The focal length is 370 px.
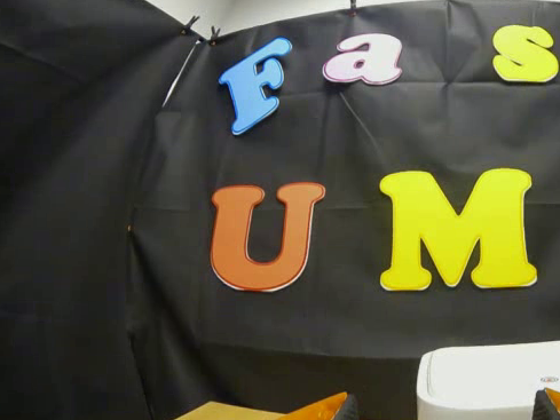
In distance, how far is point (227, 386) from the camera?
2.712 feet

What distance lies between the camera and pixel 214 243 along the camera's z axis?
0.946 meters

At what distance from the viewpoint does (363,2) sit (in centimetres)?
110.7

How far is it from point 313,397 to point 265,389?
0.124 m

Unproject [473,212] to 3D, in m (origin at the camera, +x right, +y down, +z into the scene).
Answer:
(0.414, 0.001, 0.709)

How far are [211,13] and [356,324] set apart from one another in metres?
1.466

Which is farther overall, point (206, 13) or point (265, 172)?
point (206, 13)

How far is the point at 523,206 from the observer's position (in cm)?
66.1

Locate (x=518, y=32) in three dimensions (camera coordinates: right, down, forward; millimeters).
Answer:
(613, -633, 800)

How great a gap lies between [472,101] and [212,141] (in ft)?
2.444

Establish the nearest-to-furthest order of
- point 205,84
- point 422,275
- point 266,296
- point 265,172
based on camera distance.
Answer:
point 422,275 < point 266,296 < point 265,172 < point 205,84

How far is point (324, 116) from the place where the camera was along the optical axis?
0.970 metres

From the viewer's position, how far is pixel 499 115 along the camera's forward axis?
763mm

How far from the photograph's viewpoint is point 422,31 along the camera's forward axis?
0.932 m

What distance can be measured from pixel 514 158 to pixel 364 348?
1.972 feet

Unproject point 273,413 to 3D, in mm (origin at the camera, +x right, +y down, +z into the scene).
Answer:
(-67, 519, 744)

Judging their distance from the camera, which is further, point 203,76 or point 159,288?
point 203,76

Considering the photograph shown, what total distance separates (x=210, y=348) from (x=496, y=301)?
0.697 meters

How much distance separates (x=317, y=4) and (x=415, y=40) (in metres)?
0.489

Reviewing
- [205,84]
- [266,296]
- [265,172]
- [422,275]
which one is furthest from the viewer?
[205,84]

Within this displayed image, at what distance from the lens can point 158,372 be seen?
0.906 m

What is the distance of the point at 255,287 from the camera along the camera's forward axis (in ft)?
2.826

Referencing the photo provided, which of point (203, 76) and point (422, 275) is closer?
point (422, 275)
